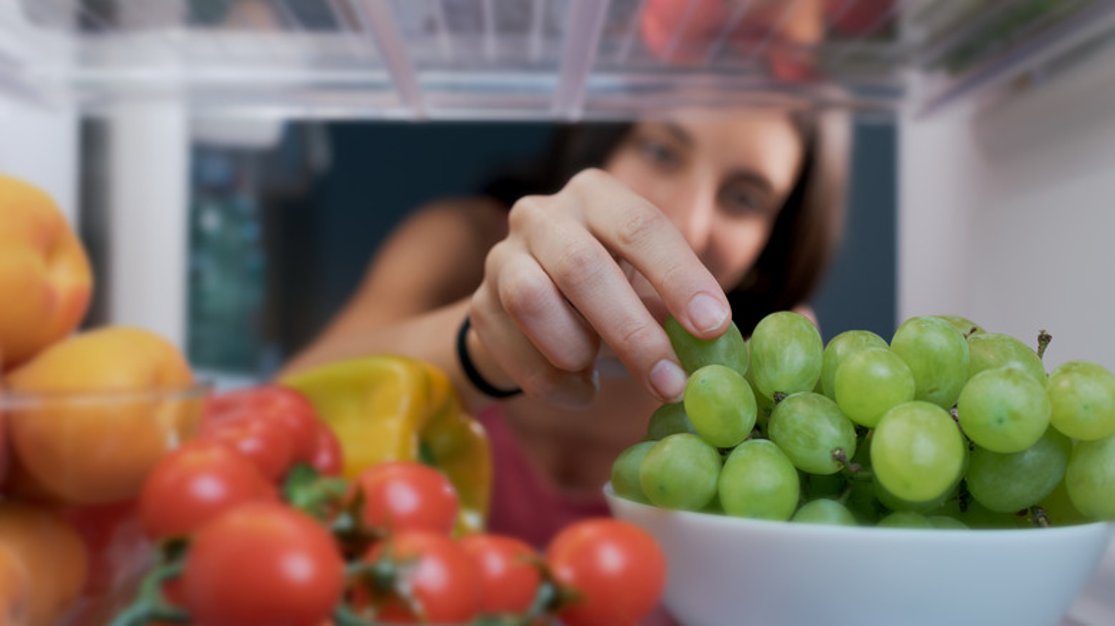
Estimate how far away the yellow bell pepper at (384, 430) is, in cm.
60.6
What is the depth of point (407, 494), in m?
0.292
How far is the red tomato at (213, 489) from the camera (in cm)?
26.1
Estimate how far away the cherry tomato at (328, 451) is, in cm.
52.8
